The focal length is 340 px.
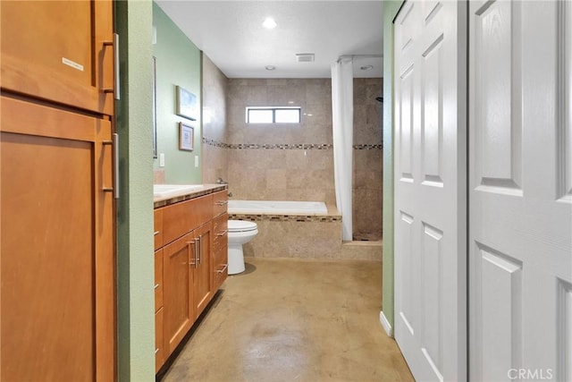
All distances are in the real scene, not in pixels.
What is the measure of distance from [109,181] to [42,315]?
370mm

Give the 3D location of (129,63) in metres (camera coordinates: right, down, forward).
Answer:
(-0.47, -0.38, 1.02)

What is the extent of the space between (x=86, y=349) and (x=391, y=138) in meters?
1.79

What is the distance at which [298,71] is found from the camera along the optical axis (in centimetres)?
443

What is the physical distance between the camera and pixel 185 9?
275cm

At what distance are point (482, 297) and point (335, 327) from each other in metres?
1.24

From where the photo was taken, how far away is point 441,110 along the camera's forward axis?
4.18ft

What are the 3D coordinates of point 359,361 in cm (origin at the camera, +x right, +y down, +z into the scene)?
(38, 89, 177)

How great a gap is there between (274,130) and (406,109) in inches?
130

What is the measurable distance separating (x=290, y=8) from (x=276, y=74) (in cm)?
192

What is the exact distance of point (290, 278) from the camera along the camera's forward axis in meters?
3.12

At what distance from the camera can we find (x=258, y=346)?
75.5 inches

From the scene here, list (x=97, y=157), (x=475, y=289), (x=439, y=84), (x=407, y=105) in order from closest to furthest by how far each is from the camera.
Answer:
(x=97, y=157) < (x=475, y=289) < (x=439, y=84) < (x=407, y=105)

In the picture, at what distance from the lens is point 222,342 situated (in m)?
1.97

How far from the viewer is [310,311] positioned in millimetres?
2391

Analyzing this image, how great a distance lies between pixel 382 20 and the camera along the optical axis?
2.96 m

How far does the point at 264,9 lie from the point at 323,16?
1.67 feet

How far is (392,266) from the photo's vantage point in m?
2.04

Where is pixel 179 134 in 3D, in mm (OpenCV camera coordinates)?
(-996, -525, 3170)

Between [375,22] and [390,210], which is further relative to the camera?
[375,22]

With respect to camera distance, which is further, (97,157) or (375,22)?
(375,22)

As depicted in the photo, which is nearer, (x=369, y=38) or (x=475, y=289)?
(x=475, y=289)

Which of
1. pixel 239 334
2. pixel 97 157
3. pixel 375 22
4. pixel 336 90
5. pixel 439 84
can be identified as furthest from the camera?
pixel 336 90
